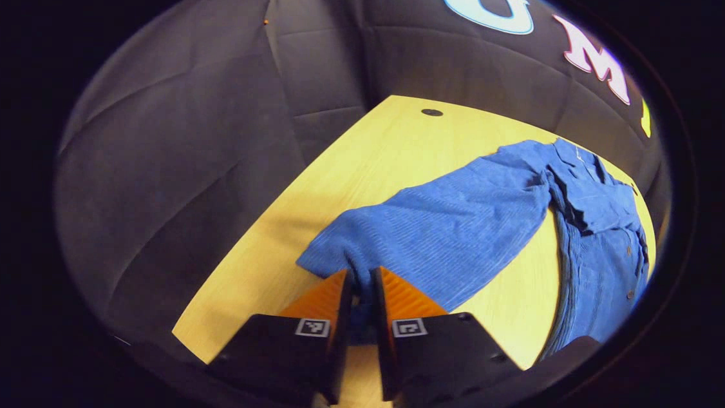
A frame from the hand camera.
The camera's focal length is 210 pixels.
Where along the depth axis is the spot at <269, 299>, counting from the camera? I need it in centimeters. approximately 13.6 cm
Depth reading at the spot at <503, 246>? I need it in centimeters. approximately 15.0 cm
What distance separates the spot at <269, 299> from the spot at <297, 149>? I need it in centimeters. approximately 67.3 cm
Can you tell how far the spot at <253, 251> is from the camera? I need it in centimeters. approximately 17.2 cm
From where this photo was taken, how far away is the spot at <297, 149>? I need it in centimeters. approximately 70.9 cm
